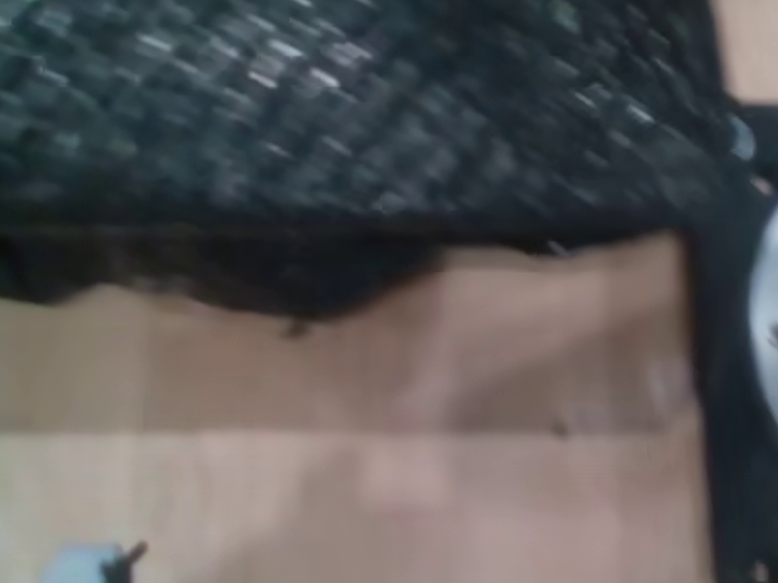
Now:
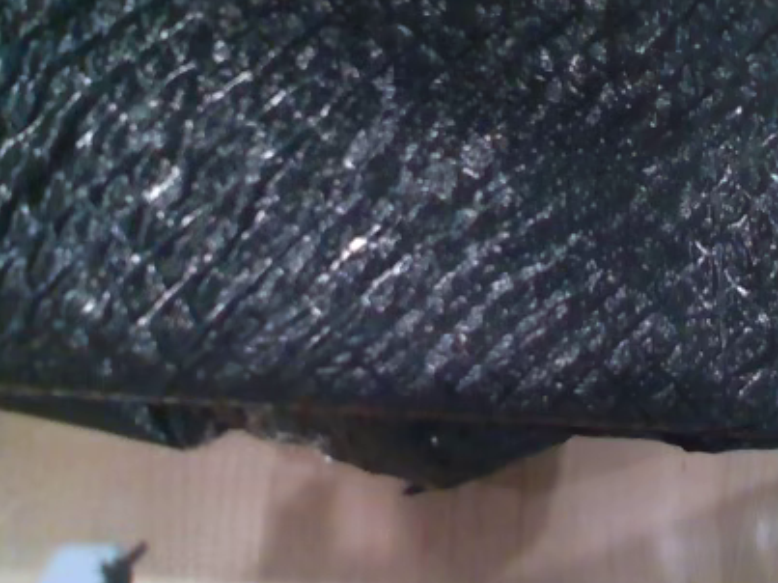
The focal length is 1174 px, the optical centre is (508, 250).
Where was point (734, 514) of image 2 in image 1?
[622, 334]
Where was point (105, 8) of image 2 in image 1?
out of view
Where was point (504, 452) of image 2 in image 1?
[371, 282]
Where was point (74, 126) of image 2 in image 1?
out of view
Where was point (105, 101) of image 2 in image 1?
out of view
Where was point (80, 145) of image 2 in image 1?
out of view
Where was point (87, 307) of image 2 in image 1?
out of view
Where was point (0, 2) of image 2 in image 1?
out of view
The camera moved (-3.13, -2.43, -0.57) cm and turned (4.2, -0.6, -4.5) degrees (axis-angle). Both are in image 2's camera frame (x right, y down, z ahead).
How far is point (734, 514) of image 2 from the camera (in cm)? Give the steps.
Match in image 1: (622, 334)
Lens distortion: small
Corrected for the turn = (622, 334) rotated by (-4.2, 0.6, 4.5) degrees = (625, 430)
Parallax in x = 625 - 734 = -109 px
Pixels from centre = 625 - 508 = 117 px
Depth = (focal length * move right - pixels from centre * move ahead) / parallax = (1174 * (-3.13) - 117 * (-0.57)) / (-109) = (-3674.62 - (-66.69)) / (-109) = -3607.93 / (-109) = 33.1 cm
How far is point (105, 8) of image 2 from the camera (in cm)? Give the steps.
Match in image 1: out of view, so can't triangulate
Estimated depth ~ 24.4 cm
